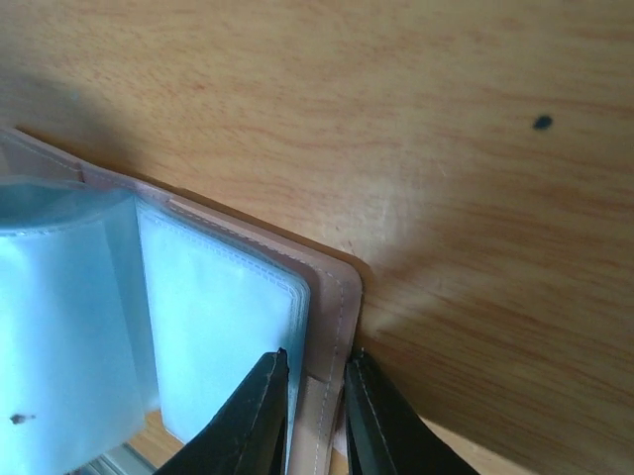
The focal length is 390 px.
fingertip-to-tan bifold card holder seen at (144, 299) distance: 3 inches
